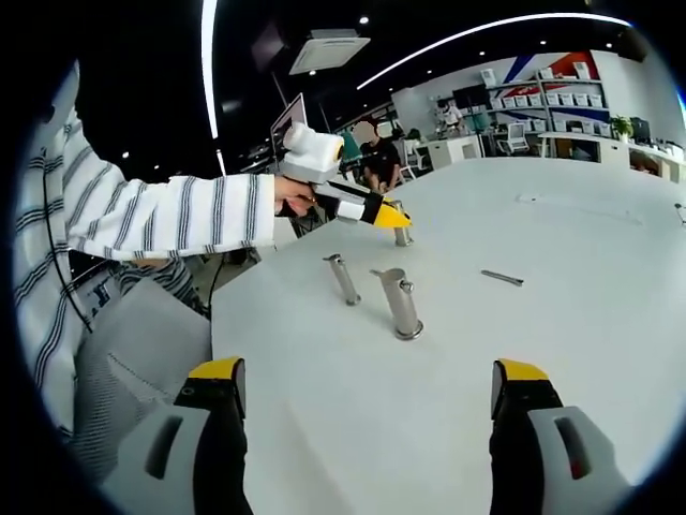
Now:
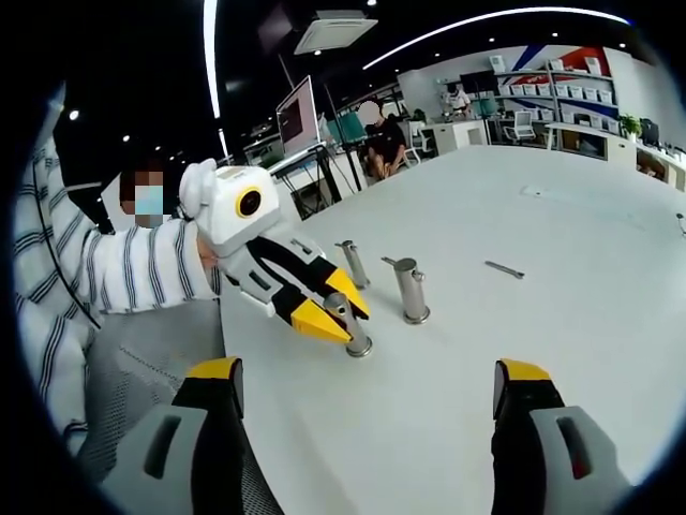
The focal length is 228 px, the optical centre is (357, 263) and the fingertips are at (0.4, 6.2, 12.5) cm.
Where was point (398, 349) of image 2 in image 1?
[390, 363]
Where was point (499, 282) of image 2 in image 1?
[496, 290]
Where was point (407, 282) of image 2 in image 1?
[396, 294]
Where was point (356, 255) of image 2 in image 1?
[344, 270]
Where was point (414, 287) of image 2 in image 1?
[404, 299]
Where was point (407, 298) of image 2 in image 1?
[398, 312]
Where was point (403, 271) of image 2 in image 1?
[391, 283]
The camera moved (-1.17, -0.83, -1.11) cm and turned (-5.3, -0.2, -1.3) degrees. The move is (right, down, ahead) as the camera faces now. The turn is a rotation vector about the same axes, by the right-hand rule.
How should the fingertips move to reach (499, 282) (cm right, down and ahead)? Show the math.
Same point in image 1: (496, 290)
Lens distortion: too large to triangulate
Depth ~ 21.1 cm
Right of the camera ~ 15.3 cm
Down from the camera ~ 2.1 cm
Offset = (right, down, depth) - fingertips = (15.3, 2.1, 21.1) - (0.4, 6.2, 12.5) = (14.9, -4.1, 8.6) cm
Would closing now pinch that exact spot? no
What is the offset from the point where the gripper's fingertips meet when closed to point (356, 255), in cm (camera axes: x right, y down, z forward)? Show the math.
Same point in image 1: (344, 270)
Lens distortion: small
With the camera's turn undone = (344, 270) rotated by (5.3, 0.2, 1.3) degrees = (345, 249)
Disparity in x = 345 - 356 = -11 px
Pixels from centre = 345 - 357 = -12 px
Depth = (focal length * move right - pixels from centre * move ahead) / disparity = (228 * (-1.17) - (-12) * (-1.11)) / (-11) = (-266.76 - 13.32) / (-11) = -280.08 / (-11) = 25.5 cm
Right of the camera = (x - centre x) * depth / focal length = (356 - 357) * 25.5 / 228 = -0.1 cm
Down from the camera = (y - centre y) * depth / focal length = (255 - 263) * 25.5 / 228 = -0.9 cm
Offset = (right, down, depth) - fingertips = (-0.1, -0.9, 25.5) - (0.4, 6.2, 12.5) = (-0.5, -7.1, 13.0) cm
Would closing now pinch that exact spot? no
